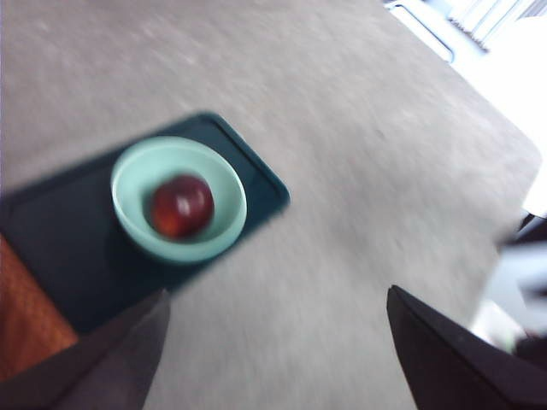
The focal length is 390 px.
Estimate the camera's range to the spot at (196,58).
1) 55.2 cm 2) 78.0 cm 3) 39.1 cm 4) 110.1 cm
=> 1
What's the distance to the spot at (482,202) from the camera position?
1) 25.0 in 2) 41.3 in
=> 1
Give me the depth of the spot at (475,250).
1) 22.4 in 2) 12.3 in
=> 1
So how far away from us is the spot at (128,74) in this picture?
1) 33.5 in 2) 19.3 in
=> 2
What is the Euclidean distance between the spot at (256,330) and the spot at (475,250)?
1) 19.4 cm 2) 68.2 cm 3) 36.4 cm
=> 3
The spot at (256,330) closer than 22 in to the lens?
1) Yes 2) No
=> 1
